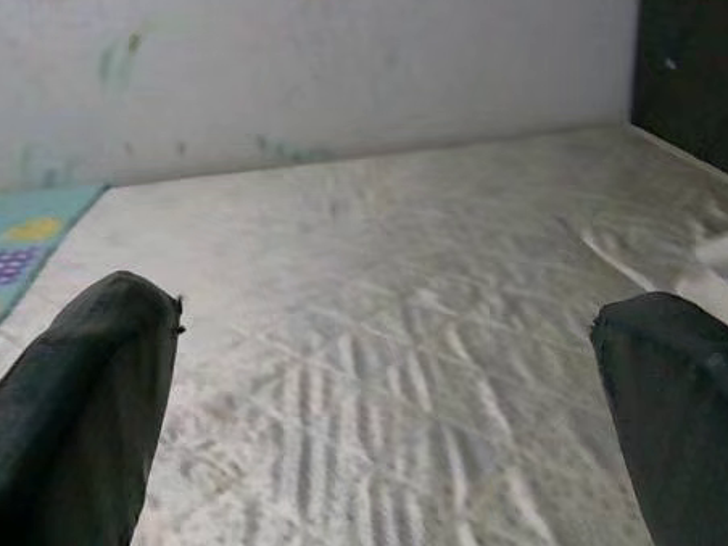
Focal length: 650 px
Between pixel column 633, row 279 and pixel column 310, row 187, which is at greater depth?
pixel column 310, row 187

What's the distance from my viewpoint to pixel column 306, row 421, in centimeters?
70.5 centimeters

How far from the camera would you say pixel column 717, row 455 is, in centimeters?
7.4 centimeters

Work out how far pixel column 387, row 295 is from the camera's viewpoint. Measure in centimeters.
93.3 centimeters

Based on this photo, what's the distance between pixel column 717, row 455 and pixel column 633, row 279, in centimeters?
90.5 centimeters

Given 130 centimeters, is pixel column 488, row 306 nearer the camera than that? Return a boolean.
true

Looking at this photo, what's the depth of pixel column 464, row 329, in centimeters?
83.8 centimeters

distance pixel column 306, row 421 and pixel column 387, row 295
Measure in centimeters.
27.8 centimeters

